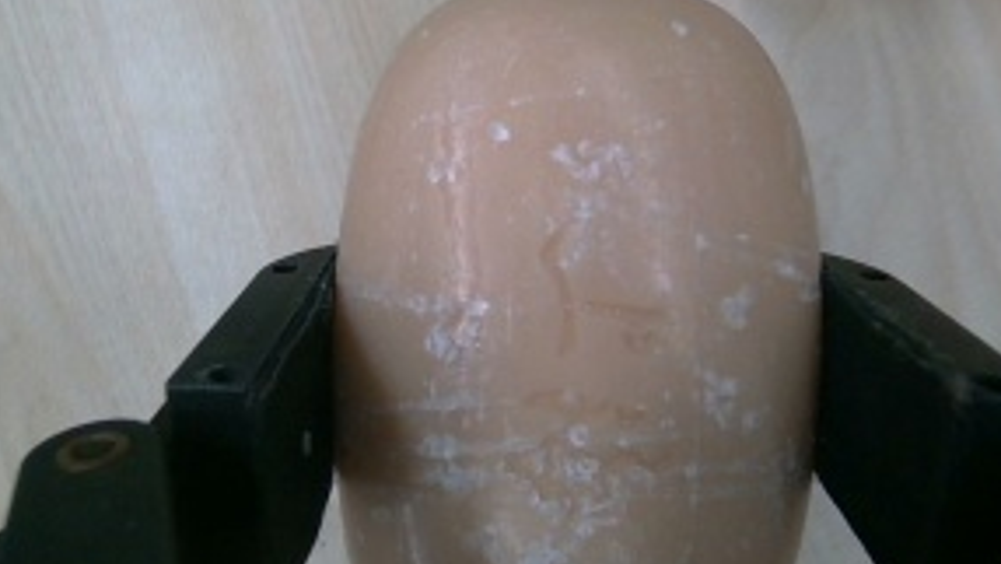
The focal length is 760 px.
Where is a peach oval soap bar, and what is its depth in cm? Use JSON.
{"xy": [579, 320], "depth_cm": 6.9}
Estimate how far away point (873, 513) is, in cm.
7.6
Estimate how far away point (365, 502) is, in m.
0.080
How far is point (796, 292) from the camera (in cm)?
7.7
